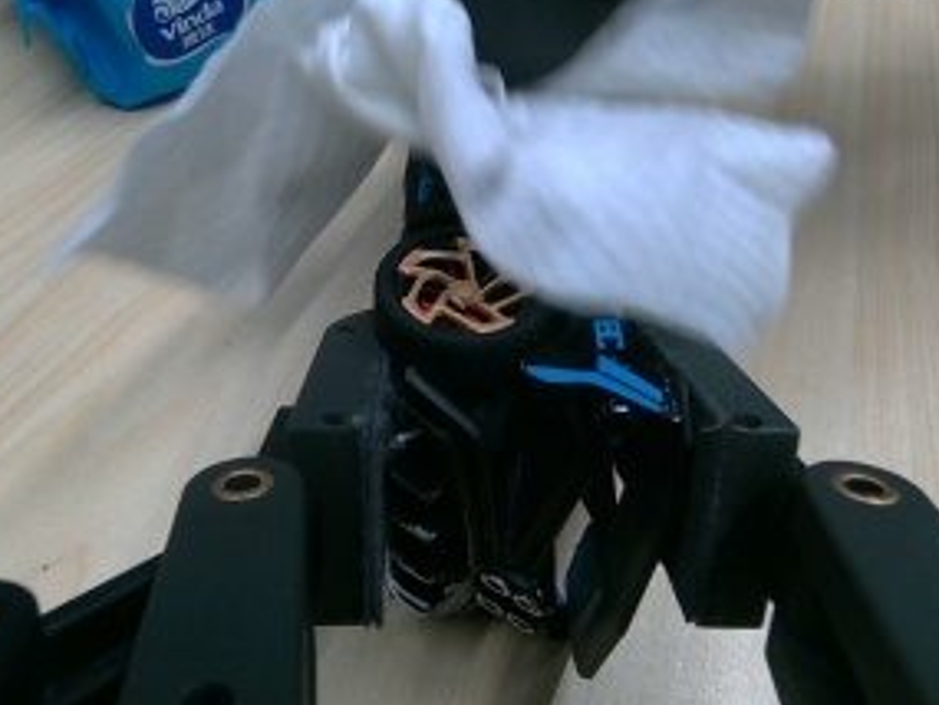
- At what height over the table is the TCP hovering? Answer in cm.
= 3.8
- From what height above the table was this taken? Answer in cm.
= 12.7
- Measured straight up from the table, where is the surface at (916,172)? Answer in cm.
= 0.0
